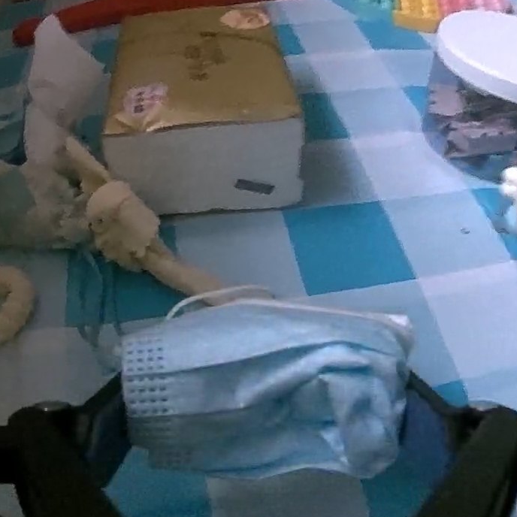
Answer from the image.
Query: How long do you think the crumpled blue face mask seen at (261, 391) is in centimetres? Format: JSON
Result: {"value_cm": 6.7}
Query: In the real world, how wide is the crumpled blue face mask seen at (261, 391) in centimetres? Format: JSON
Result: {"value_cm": 4.7}
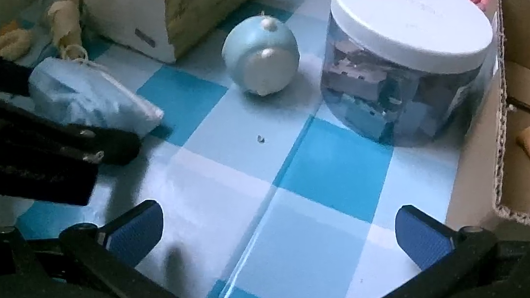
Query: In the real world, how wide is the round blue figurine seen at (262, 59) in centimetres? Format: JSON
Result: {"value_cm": 4.5}
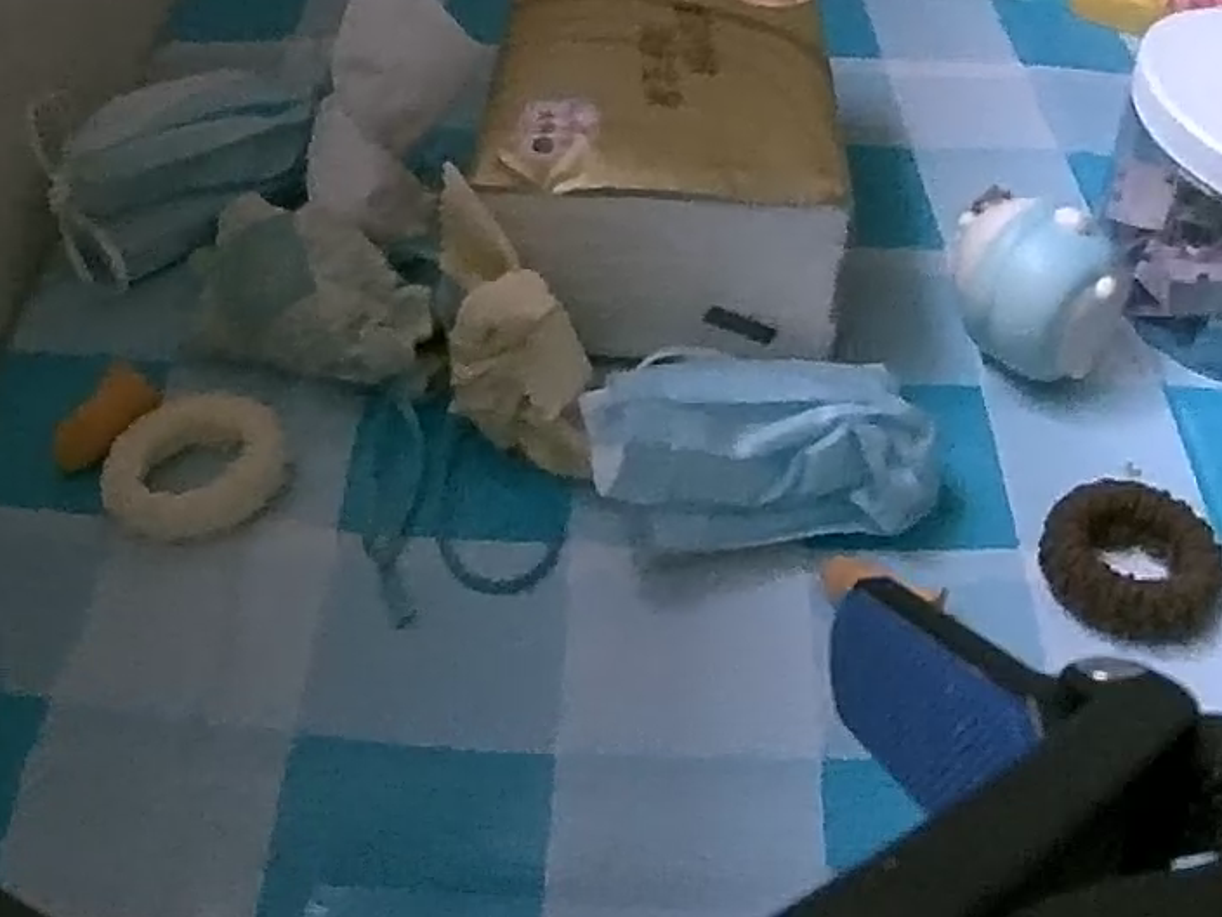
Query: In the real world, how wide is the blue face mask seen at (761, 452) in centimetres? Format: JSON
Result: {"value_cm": 4.3}
